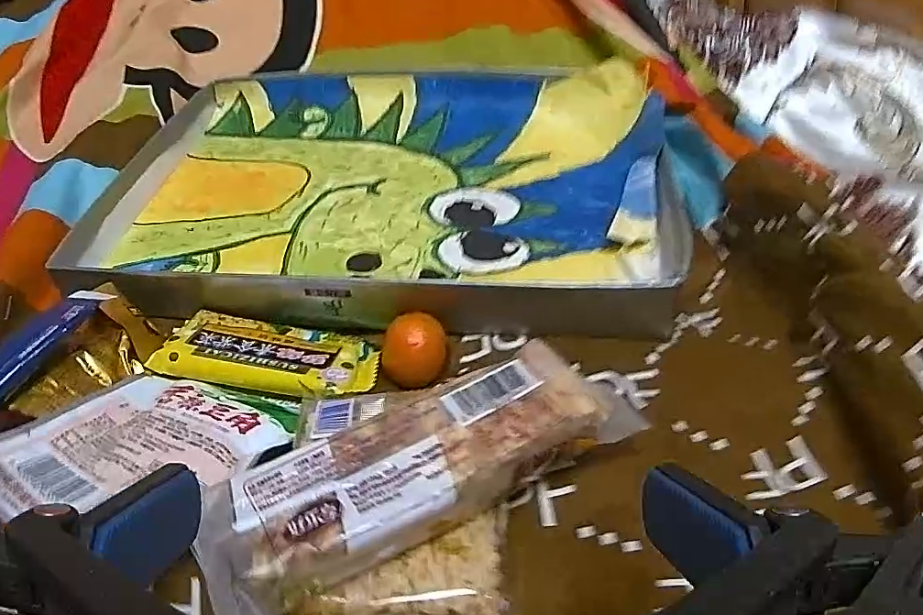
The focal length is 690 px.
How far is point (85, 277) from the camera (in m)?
0.365
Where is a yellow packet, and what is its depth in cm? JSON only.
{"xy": [242, 353], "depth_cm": 31.6}
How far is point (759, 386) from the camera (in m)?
0.275
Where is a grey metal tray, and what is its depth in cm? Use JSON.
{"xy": [471, 307], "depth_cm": 32.2}
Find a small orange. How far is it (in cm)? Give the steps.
Location: (415, 345)
Edges: (382, 350), (447, 350)
Size in pixels = 447 - 382 = 65 px
Real size ~ 3.0 cm
Depth = focal length * real size / size in pixels = 690 * 3.0 / 65 = 31.8 cm
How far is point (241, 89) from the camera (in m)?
0.547
